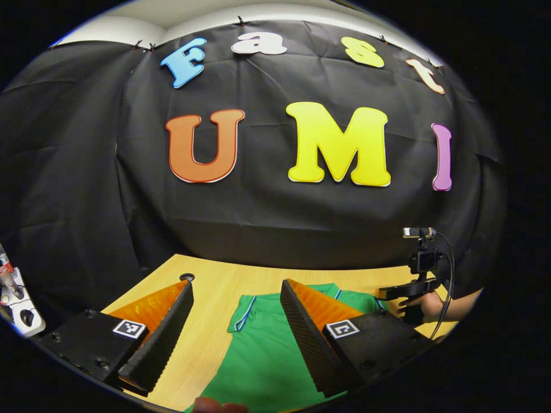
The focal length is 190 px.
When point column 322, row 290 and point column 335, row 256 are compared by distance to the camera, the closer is point column 322, row 290.
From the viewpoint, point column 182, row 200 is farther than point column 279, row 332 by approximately 25.9 cm.
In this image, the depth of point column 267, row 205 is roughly 56.4 cm.
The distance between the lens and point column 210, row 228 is 59.6 cm.
